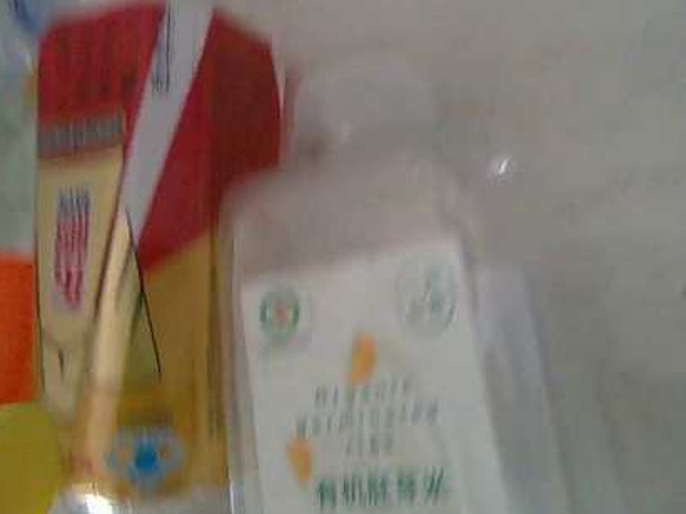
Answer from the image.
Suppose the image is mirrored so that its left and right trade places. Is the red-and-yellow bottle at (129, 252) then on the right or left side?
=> right
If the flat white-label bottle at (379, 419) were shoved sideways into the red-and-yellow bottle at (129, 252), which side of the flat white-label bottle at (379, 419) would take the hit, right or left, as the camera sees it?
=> left
